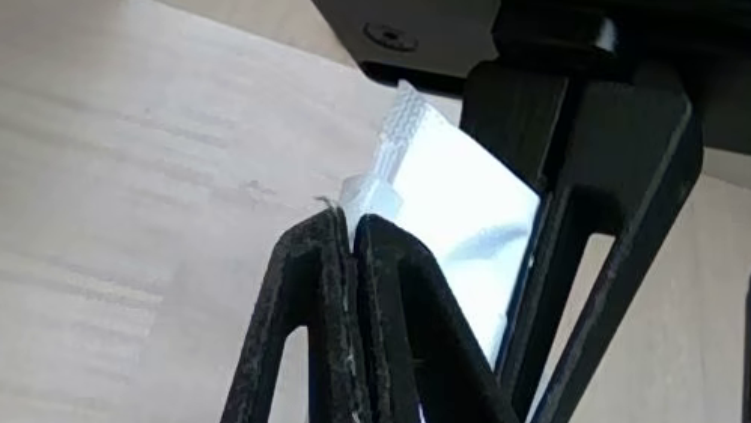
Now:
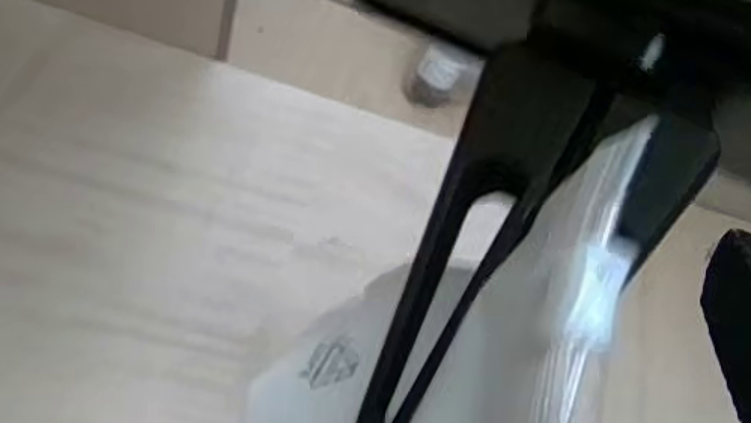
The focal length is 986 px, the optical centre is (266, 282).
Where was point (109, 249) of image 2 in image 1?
[13, 193]
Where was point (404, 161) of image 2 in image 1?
[329, 99]
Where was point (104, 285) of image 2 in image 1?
[9, 231]
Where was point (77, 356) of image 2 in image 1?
out of view
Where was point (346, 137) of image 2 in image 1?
[267, 74]
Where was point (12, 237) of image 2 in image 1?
out of view
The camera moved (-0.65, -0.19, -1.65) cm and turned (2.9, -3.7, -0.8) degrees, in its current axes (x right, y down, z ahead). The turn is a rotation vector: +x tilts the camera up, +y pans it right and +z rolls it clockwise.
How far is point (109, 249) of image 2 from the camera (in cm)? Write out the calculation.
In image 1: (13, 193)
Lens distortion: small
Without the rotation = (13, 193) rotated by (-2.9, 3.7, 0.8) degrees = (81, 241)
Parallax in x = 81 − 109 = -28 px
Pixels from centre = 81 − 266 = -185 px
Depth = (focal length × move right − pixels from centre × move ahead) / parallax = (986 × (-0.65) − (-185) × (-1.65)) / (-28) = (-640.9 − 305.25) / (-28) = -946.15 / (-28) = 33.8 cm
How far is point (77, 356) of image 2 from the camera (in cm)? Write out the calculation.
In image 1: out of view, so can't triangulate
Depth by eye ≈ 31.5 cm
